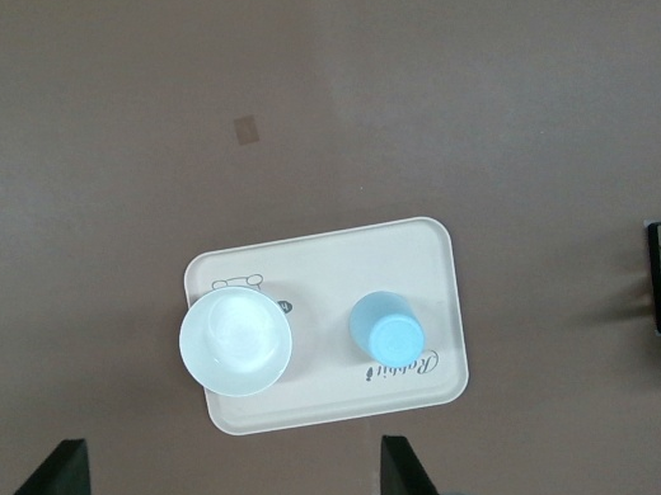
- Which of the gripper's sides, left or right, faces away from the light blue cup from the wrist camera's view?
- Left.
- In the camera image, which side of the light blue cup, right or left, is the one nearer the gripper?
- Left.
